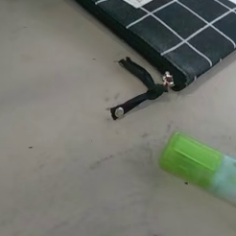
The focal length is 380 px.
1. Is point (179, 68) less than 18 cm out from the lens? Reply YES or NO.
NO
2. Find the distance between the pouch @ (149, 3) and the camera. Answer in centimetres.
32.1
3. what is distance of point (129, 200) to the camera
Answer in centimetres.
21.2
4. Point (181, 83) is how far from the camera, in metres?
0.269
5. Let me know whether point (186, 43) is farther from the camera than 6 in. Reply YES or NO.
YES
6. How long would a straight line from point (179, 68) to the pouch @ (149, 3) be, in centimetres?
8.2
